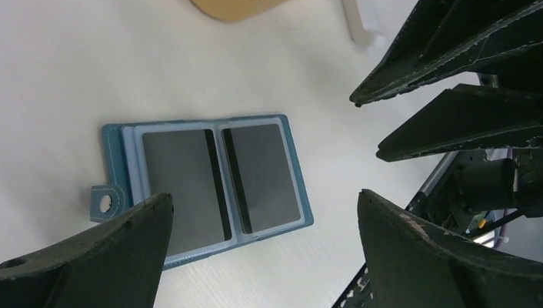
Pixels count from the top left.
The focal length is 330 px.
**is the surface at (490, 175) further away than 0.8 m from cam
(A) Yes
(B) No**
B

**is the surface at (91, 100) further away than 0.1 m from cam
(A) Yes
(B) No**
A

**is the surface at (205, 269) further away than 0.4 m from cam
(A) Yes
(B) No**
B

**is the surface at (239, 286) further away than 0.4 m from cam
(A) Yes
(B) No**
B

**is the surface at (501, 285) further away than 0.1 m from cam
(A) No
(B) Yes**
A

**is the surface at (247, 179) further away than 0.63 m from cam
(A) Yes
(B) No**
B

